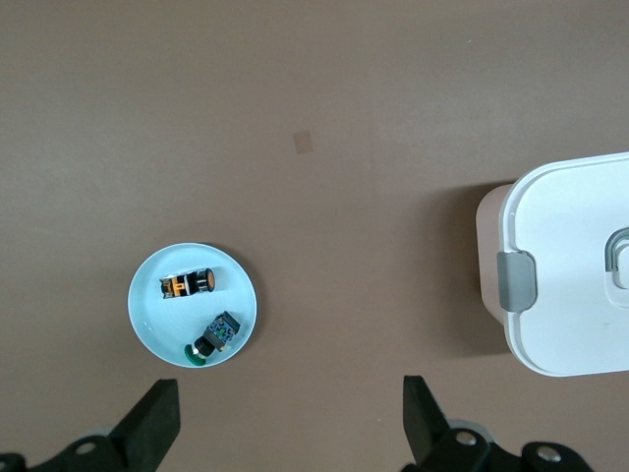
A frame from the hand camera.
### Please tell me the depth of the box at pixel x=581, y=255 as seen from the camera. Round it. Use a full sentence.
From the viewpoint of this photo, the box at pixel x=581, y=255 is 40 centimeters away.

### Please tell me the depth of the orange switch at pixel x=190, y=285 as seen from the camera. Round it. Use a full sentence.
From the viewpoint of this photo, the orange switch at pixel x=190, y=285 is 52 centimeters away.

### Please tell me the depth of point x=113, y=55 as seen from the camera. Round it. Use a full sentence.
From the viewpoint of this photo, point x=113, y=55 is 52 centimeters away.

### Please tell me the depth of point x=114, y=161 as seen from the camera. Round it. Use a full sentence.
From the viewpoint of this photo, point x=114, y=161 is 54 centimeters away.

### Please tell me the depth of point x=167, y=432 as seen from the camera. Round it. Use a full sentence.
From the viewpoint of this photo, point x=167, y=432 is 14 centimeters away.

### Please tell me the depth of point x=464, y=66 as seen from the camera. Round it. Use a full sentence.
From the viewpoint of this photo, point x=464, y=66 is 52 centimeters away.

